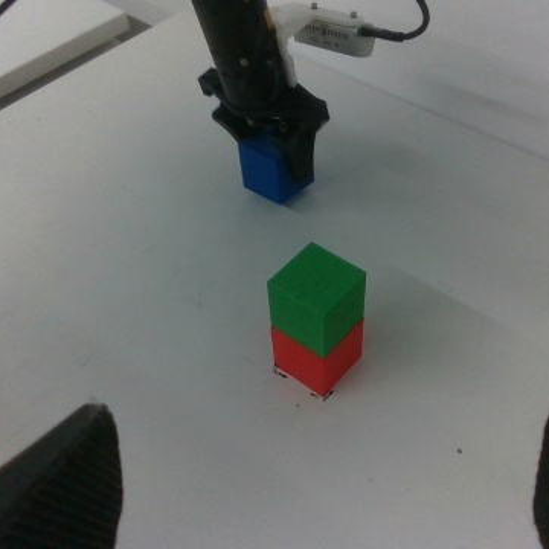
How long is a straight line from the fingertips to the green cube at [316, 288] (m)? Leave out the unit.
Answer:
0.345
